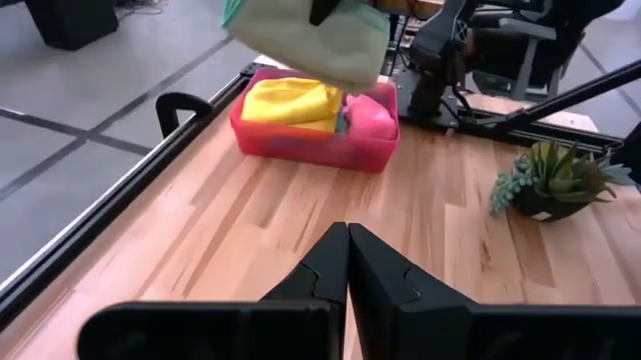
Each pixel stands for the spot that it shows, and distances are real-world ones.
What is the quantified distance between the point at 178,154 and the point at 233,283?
0.810 feet

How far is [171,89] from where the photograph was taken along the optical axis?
7.631 feet

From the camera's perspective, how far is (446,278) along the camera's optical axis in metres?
0.377

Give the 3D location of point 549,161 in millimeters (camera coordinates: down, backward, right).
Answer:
(-28, -409, 288)

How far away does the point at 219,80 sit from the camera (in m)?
2.469

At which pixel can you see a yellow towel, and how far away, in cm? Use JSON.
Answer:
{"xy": [291, 100], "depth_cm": 48.4}

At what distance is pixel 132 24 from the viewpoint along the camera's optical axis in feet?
10.429

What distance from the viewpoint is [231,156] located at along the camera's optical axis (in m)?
0.508

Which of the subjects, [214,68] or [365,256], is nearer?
[365,256]

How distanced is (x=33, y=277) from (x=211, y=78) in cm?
241.1

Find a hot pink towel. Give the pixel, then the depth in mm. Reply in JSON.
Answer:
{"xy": [368, 116], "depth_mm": 490}

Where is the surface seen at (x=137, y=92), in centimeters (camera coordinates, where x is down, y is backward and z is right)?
(-63.9, -225.7, -129.9)

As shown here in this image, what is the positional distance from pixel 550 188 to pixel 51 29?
3472mm

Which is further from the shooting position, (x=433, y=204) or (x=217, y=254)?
(x=433, y=204)

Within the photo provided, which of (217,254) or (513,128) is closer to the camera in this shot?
(217,254)

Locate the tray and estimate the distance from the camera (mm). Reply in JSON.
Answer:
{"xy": [301, 145], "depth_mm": 478}

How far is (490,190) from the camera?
495 mm

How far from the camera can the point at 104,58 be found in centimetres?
259.8

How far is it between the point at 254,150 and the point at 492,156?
404 mm

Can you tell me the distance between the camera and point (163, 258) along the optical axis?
368 millimetres
